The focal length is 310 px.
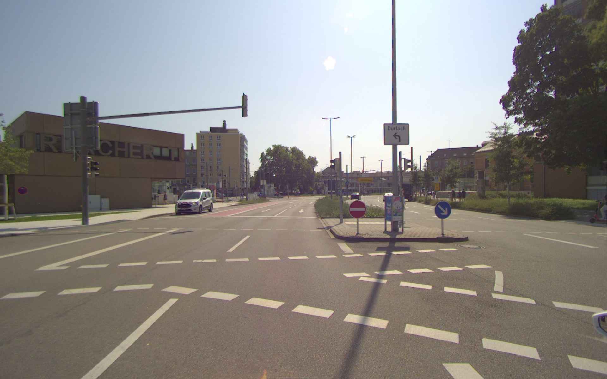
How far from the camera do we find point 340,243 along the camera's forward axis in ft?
29.5

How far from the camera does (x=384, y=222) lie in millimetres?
14858

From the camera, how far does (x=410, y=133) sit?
11.2 meters

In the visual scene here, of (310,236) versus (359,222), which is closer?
(310,236)

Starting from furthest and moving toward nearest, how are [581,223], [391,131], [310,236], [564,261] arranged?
1. [581,223]
2. [391,131]
3. [310,236]
4. [564,261]

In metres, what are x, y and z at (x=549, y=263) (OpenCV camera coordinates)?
(5.26, 1.49, 6.73)

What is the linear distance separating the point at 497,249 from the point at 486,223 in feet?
26.6

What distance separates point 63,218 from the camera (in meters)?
16.3

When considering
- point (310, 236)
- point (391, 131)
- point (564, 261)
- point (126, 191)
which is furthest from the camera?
point (126, 191)

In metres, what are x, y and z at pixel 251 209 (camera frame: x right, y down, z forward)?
(-4.38, 1.35, 25.17)

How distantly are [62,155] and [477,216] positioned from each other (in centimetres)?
3140

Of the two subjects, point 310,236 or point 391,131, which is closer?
point 310,236

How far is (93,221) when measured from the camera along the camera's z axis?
15.7 meters

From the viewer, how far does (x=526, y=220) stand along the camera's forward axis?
16826 millimetres

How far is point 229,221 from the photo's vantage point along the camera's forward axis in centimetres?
1463

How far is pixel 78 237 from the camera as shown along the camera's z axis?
9.30m

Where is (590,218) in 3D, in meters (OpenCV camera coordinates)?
(15.50, 1.37, 16.95)

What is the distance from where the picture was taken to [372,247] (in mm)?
8302

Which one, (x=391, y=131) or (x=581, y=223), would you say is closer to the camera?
(x=391, y=131)

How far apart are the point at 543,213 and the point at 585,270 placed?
16114mm

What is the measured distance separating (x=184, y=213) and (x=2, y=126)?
10.9 metres

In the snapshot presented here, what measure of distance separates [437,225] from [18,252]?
514 inches

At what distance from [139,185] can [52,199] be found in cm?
674
